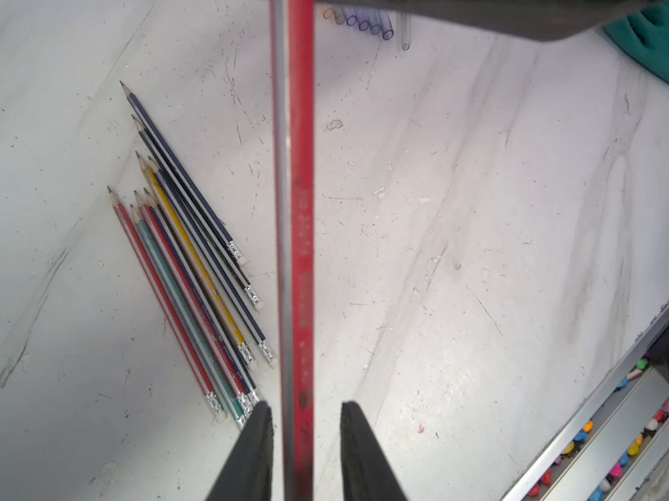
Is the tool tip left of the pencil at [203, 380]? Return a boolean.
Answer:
false
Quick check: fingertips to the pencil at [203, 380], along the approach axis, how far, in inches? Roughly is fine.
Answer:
Projected onto the approach axis, the distance from the fingertips to the pencil at [203, 380] comes to 4 inches.
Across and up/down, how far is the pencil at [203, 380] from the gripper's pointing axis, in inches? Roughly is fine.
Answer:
The alignment correction needed for the pencil at [203, 380] in gripper coordinates is 3 inches to the left and 4 inches down.
